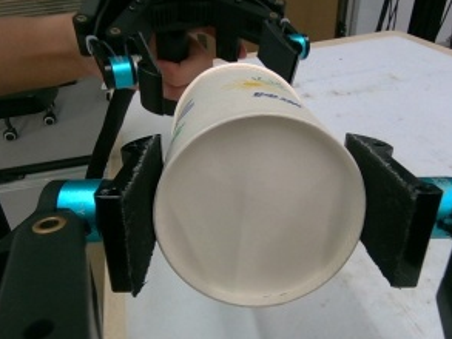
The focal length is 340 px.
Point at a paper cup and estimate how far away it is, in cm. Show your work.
Location: (259, 204)
Endpoints: (165, 166), (362, 211)
Apparent size = sqrt((362 - 165)^2 + (211 - 166)^2) = 202 px
Real size: about 5.0 cm
Depth = focal length * real size / apparent size = 340 * 5.0 / 202 = 8.4 cm
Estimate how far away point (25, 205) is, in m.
1.285
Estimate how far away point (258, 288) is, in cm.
9.1
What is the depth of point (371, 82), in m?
0.463
